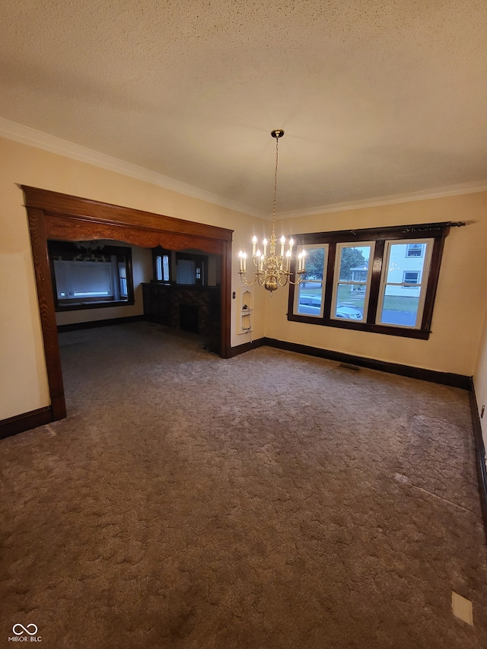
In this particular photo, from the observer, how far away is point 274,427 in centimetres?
265

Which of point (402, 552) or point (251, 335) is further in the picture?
point (251, 335)

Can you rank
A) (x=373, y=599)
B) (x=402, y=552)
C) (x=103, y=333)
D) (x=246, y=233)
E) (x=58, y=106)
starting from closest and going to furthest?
(x=373, y=599), (x=402, y=552), (x=58, y=106), (x=246, y=233), (x=103, y=333)

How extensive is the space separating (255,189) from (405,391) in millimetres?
3519

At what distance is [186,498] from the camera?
1.81 meters

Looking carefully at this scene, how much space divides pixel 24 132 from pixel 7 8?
4.36 feet

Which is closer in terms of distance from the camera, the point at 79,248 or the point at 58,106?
the point at 58,106

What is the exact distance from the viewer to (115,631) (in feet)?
3.67

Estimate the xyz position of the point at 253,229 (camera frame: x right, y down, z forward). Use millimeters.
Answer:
(179, -1791, 4863)

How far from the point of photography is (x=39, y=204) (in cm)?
240

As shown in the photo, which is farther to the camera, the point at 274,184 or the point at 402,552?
the point at 274,184

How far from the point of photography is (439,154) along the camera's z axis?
254 centimetres

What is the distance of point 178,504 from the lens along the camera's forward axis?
1.77 meters

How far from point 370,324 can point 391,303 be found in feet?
1.45

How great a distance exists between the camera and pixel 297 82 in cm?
165

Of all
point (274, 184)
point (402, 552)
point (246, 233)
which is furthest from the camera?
point (246, 233)

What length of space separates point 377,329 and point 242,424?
286 centimetres

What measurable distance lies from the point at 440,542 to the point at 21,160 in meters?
4.28

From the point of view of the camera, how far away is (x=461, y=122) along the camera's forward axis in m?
2.03

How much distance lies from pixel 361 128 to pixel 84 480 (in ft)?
11.7

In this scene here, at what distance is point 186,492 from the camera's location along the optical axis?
6.10 feet

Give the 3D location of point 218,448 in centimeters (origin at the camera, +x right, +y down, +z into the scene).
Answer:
(-22, 112, 233)

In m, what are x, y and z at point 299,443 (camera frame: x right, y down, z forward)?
(0.53, 1.12, 2.43)
